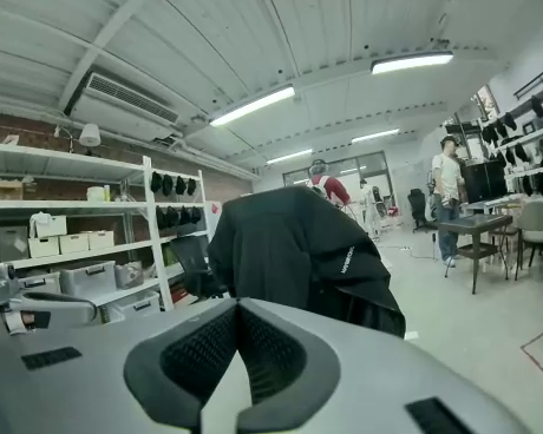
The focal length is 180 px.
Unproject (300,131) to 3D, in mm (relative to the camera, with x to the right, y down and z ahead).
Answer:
(730, -2018, 4033)

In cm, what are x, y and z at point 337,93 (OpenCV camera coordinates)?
(119.4, -208.5, 268.5)

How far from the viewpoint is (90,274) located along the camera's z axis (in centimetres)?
98.5

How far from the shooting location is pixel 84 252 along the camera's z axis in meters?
0.98

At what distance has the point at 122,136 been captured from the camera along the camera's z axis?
6.012 ft

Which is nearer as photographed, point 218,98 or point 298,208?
point 298,208

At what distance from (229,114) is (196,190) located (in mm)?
1286

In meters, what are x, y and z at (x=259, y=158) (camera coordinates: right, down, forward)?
(-0.320, -1.631, 4.836)

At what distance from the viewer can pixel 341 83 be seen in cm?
239.9

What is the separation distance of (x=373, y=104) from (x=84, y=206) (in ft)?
15.73

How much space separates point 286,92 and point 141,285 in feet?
8.88

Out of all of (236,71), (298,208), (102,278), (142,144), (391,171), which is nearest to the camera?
(298,208)

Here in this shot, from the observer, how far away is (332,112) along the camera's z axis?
3333 millimetres

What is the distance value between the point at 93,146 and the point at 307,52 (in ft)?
9.75

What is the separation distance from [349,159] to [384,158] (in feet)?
3.54

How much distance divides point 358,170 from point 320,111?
2.76m

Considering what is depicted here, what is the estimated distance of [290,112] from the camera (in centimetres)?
310.9

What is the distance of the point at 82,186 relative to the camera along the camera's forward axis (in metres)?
1.37

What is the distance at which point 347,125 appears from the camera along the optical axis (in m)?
3.84

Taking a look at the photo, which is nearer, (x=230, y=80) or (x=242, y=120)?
(x=230, y=80)

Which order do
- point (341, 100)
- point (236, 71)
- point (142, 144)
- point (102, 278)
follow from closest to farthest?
point (102, 278)
point (236, 71)
point (142, 144)
point (341, 100)

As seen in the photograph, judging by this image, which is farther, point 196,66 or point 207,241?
point 207,241

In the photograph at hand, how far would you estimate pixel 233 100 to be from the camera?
238.1cm
